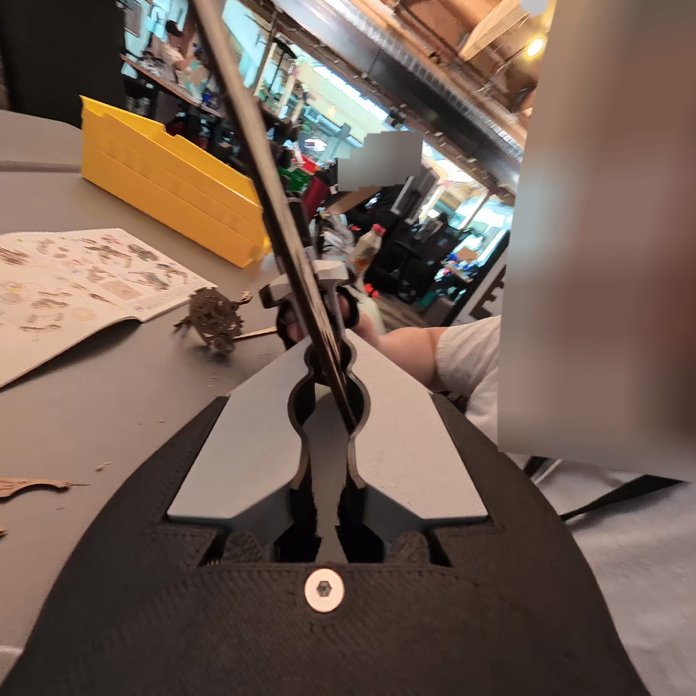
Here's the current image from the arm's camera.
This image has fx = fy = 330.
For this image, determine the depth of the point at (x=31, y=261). 10.2 in
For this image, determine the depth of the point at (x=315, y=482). 10.2 in
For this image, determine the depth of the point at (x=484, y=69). 205.0 in
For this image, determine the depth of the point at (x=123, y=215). 18.0 in
